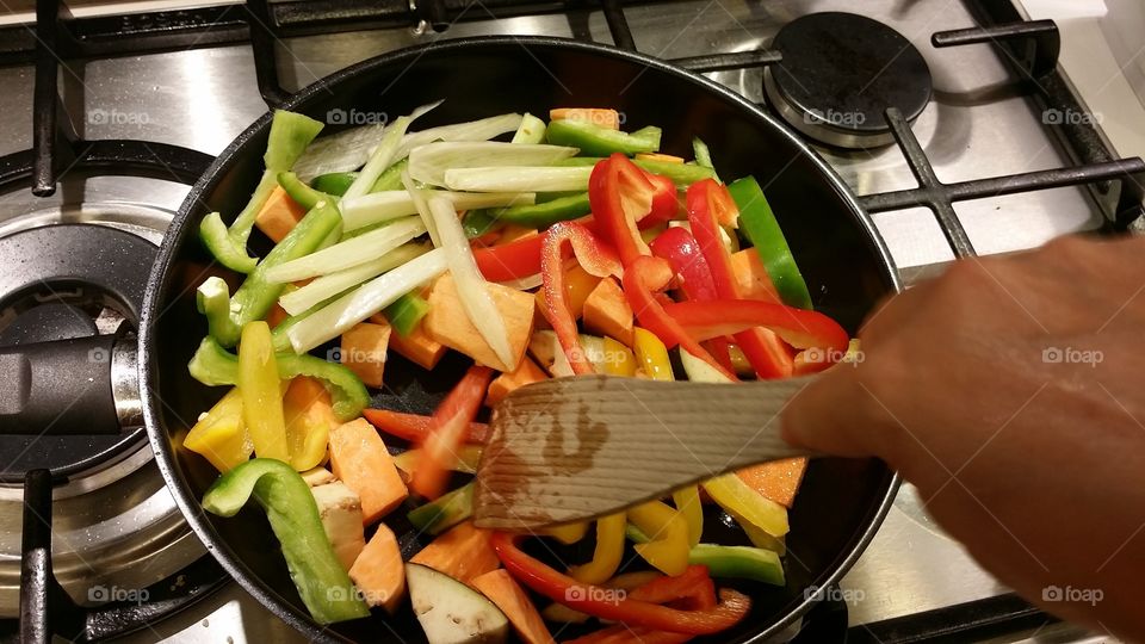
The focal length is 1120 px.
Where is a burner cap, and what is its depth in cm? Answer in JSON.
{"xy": [846, 79], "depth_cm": 50.3}
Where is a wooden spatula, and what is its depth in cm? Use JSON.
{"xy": [619, 445], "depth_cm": 35.3}
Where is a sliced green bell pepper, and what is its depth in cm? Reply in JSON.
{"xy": [288, 367], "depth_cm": 42.2}
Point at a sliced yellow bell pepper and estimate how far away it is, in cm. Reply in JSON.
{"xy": [261, 392], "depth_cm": 41.1}
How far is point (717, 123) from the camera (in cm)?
48.0
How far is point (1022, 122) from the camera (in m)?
0.53
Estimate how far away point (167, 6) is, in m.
0.49
